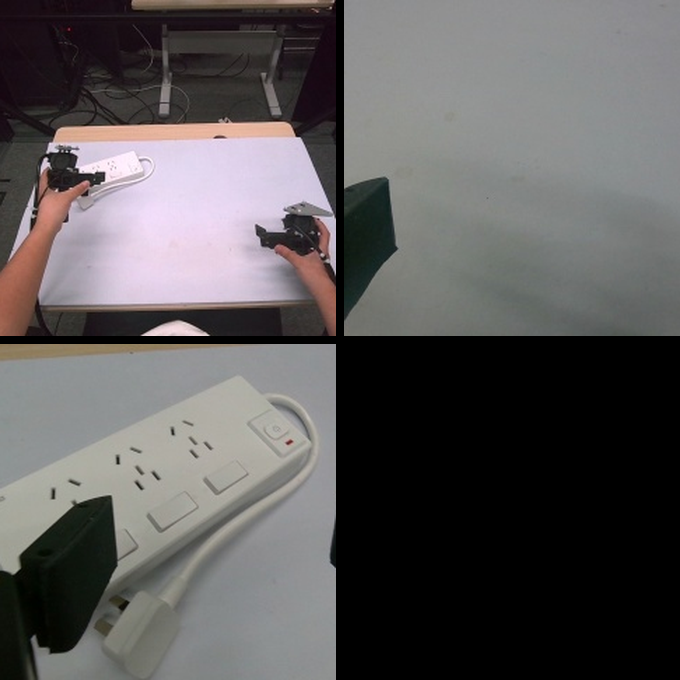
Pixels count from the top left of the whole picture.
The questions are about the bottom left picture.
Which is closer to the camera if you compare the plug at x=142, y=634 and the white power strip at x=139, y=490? The plug
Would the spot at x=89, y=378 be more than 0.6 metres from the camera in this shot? No
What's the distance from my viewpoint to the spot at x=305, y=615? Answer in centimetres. About 18.5 centimetres
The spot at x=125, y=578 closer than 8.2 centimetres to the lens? No
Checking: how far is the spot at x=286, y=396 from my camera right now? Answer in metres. About 0.252 metres
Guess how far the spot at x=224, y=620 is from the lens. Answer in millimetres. About 181 millimetres
